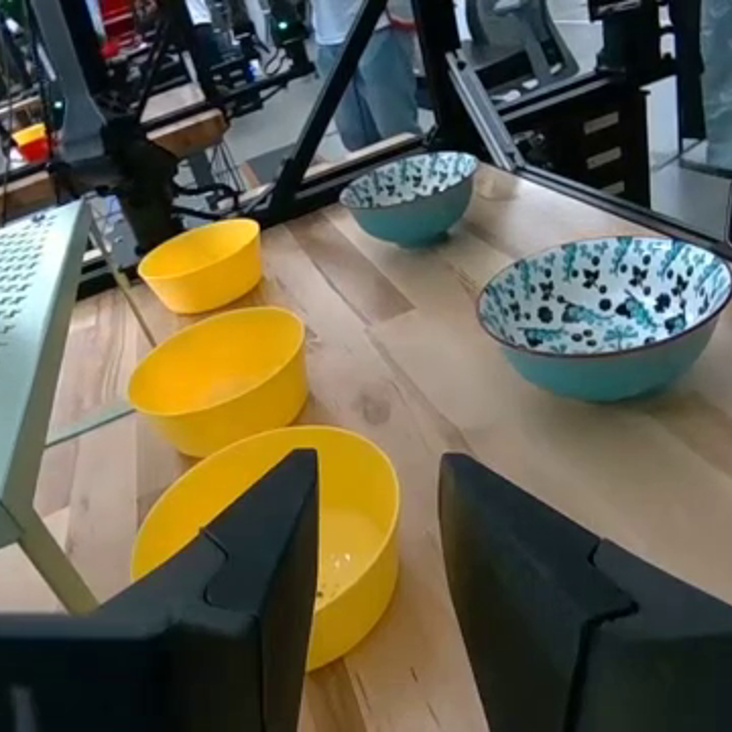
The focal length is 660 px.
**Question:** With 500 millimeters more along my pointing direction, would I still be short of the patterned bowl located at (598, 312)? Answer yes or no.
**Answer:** No

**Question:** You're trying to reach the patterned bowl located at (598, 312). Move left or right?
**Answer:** Right

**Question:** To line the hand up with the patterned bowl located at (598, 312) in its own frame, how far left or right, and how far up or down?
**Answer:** Right: 151 millimeters and down: 45 millimeters

